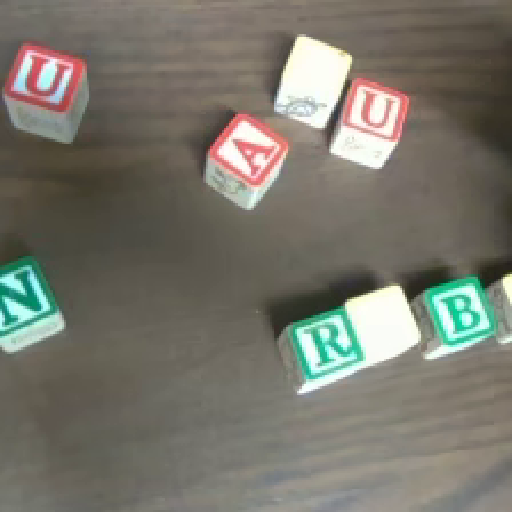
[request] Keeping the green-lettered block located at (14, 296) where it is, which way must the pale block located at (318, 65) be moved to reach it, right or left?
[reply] Left
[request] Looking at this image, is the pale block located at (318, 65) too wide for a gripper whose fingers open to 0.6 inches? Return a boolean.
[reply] True
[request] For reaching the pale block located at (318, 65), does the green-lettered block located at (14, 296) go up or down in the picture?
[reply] Up
